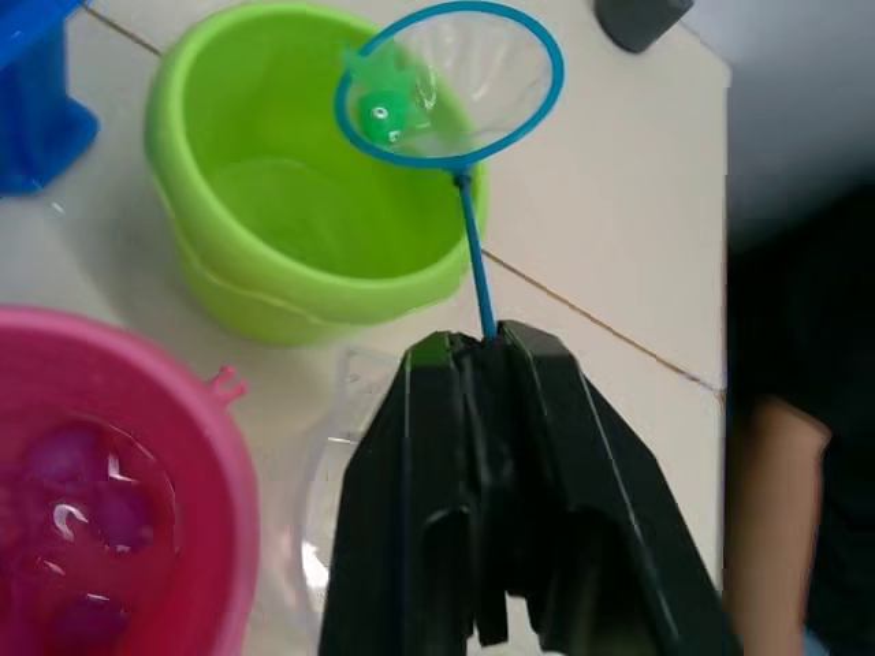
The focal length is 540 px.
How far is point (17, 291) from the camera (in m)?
0.19
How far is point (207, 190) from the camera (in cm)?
15.3
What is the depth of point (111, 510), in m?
0.17
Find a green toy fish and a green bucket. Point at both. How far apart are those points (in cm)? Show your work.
Green toy fish: pixel (387, 110), depth ≈ 17.9 cm
Green bucket: pixel (311, 239), depth ≈ 24.0 cm
Difference in the image plane ≈ 5.2 cm
Depth difference = 24.0 − 17.9 = 6.1 cm
Straight-line distance = √(difference in the image plane² + depth difference²) = √(5.2² + 6.1²) = 8.0 cm
